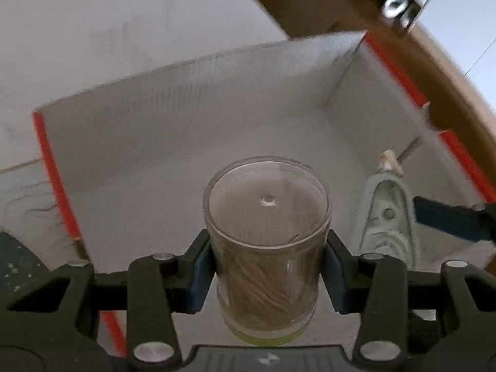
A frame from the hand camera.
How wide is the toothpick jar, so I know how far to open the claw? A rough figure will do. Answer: 36 mm
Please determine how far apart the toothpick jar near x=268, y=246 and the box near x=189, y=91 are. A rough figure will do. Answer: 176 mm
